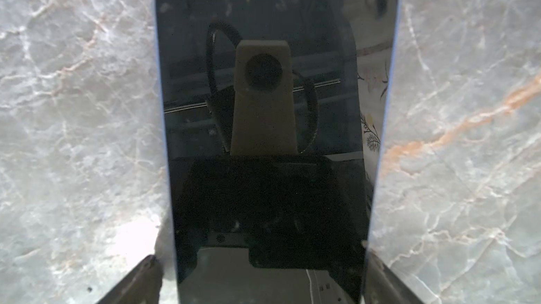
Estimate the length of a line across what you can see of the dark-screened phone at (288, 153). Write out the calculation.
Real size ≈ 7.2 cm
Edge pixels: (168, 153), (364, 153)
Size in the image = 364 - 168 = 196 px
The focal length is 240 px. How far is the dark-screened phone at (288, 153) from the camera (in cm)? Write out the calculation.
Distance = focal length · real size / size in the image = 240 · 7.2 / 196 = 8.8 cm
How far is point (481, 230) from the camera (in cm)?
9.5
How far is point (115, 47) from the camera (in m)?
0.080
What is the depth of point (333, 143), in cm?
8.5
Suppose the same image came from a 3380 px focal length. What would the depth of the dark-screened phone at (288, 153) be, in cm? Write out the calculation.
Distance = focal length · real size / size in the image = 3380 · 7.2 / 196 = 124.2 cm
